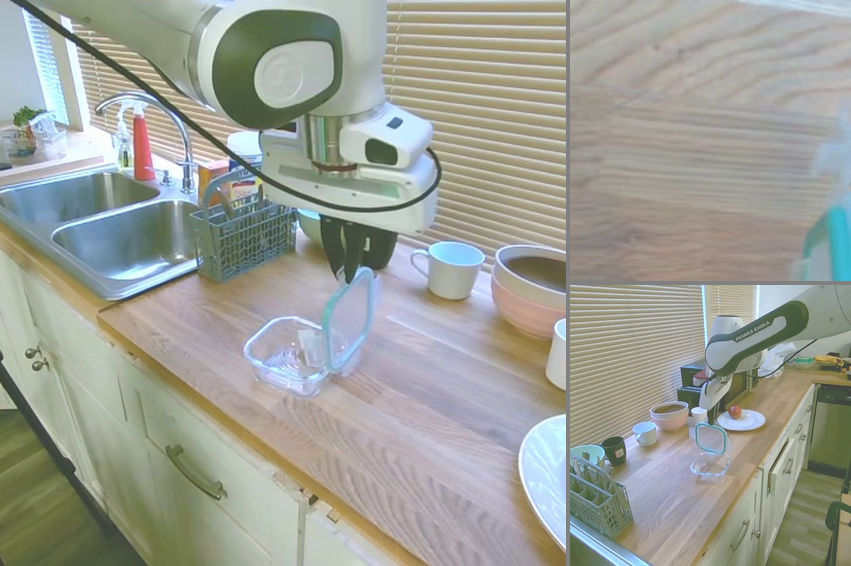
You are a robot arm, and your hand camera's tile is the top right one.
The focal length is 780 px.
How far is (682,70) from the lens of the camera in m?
0.359

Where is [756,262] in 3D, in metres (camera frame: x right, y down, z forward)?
(0.020, 0.052, 0.334)

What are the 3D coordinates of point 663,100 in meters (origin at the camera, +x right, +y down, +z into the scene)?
(-0.022, -0.018, 0.354)

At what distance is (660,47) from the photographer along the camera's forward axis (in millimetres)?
362

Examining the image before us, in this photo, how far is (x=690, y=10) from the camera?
0.368 m

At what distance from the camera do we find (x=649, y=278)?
12.98 inches

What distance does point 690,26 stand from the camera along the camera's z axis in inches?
14.39

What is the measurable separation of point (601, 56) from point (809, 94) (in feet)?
0.318

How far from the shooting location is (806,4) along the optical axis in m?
0.371

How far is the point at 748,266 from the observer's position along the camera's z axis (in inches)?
13.13

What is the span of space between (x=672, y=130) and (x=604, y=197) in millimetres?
43

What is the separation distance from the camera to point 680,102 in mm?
354

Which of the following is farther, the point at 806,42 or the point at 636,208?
the point at 806,42

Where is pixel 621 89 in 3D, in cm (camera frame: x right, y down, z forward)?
(-4.1, -2.3, 35.5)

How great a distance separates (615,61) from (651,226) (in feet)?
0.259

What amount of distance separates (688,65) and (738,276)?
99 millimetres

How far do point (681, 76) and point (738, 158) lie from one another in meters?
0.047

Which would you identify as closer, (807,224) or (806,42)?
(807,224)

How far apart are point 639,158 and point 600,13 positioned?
73 millimetres

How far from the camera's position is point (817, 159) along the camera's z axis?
34.9 cm
